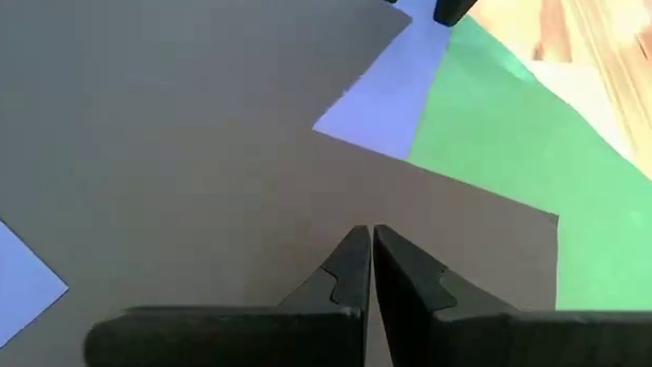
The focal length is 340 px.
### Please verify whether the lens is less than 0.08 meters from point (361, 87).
No.

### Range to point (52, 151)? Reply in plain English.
Looks like 0.117 meters.

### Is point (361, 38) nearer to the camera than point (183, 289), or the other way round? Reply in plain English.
Point (183, 289) is closer.

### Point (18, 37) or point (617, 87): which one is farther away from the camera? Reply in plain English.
Point (617, 87) is the farther one.

